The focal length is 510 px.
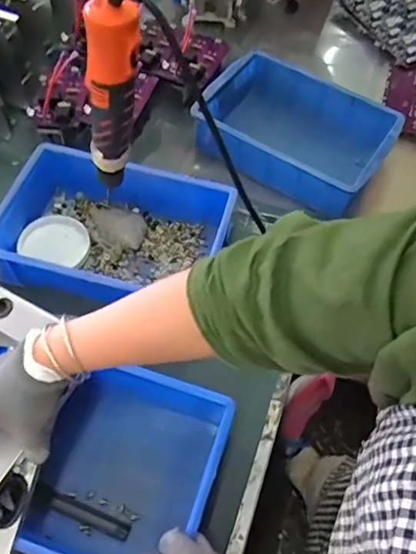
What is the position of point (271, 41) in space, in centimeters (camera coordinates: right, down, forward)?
(13.7, -50.6, 108.9)

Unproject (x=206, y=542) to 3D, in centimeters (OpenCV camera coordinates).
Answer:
(-0.1, 25.6, 49.4)

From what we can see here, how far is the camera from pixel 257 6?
1.047 m

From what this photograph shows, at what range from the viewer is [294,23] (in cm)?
101.3

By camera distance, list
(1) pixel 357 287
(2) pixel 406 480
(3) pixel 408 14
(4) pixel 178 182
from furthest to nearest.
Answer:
(3) pixel 408 14, (4) pixel 178 182, (1) pixel 357 287, (2) pixel 406 480

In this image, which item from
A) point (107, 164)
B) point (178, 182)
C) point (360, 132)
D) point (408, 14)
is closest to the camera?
point (107, 164)

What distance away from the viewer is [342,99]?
80.3 centimetres

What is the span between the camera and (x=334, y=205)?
77.6 centimetres

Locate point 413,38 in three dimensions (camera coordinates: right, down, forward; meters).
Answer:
(0.396, -0.460, 0.969)

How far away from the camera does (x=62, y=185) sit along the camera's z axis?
0.798m

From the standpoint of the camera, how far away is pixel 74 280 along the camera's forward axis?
65.8 centimetres

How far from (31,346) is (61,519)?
0.240 meters

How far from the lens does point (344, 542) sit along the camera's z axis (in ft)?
1.181

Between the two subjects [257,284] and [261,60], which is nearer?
[257,284]

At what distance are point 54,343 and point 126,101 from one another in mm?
230

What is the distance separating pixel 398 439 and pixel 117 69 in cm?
36.1

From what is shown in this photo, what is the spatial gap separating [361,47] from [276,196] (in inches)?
16.57

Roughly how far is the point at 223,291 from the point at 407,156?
0.639 metres

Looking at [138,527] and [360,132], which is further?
[360,132]

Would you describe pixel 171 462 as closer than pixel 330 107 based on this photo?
Yes

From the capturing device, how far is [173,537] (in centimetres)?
47.8

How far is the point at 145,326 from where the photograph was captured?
0.425 meters

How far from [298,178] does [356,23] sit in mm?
492
